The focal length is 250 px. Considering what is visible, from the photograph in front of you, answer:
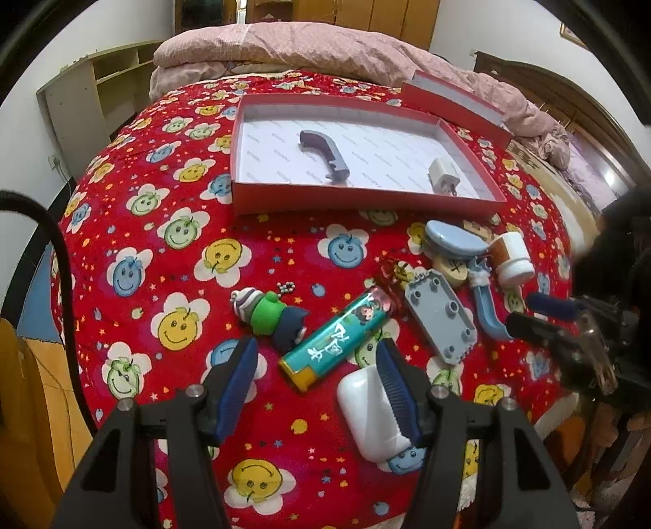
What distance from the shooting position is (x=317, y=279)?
167 millimetres

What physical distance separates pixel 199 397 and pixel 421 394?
76mm

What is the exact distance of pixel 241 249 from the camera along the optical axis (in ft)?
0.551

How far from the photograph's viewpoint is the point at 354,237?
0.188 m

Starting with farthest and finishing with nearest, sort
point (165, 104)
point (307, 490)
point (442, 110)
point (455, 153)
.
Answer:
point (442, 110) > point (165, 104) > point (455, 153) > point (307, 490)

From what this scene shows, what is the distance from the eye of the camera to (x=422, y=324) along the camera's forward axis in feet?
0.499

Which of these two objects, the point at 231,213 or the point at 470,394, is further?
the point at 231,213

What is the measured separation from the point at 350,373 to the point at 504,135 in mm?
589

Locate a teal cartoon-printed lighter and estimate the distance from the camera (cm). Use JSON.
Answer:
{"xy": [339, 337], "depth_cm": 14.1}

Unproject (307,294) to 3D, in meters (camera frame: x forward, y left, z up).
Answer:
(0.162, 0.005, -0.010)

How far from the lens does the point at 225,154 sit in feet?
0.716

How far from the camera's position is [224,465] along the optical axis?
10.1 centimetres

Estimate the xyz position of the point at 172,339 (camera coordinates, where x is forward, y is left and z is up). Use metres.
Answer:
(0.133, 0.088, -0.037)

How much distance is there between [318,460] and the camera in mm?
111

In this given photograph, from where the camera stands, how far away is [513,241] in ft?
0.572

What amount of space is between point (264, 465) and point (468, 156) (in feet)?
1.233

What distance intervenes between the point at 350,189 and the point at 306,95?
0.178 meters
